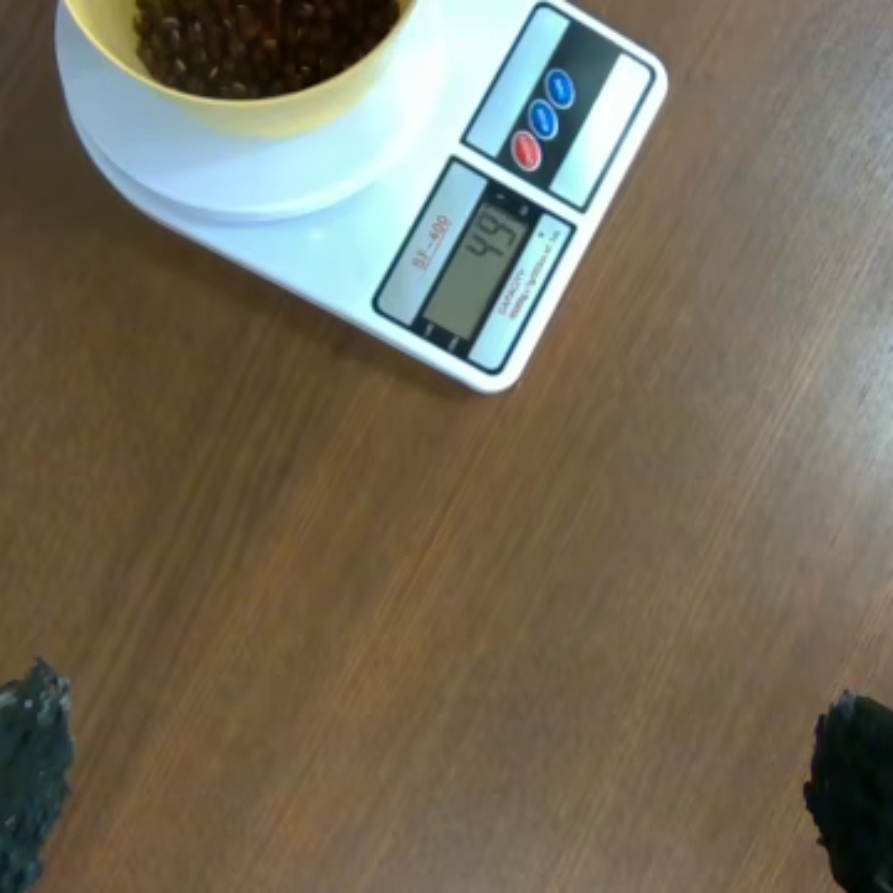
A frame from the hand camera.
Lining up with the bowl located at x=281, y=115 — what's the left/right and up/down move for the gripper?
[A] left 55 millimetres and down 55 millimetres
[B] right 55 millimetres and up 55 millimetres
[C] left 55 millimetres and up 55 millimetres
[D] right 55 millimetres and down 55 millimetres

C

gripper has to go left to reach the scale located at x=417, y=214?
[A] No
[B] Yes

B

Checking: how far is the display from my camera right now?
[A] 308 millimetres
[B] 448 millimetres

A

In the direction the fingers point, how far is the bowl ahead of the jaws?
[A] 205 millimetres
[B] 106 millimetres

A

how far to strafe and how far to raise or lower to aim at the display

Right 15 millimetres and up 10 millimetres

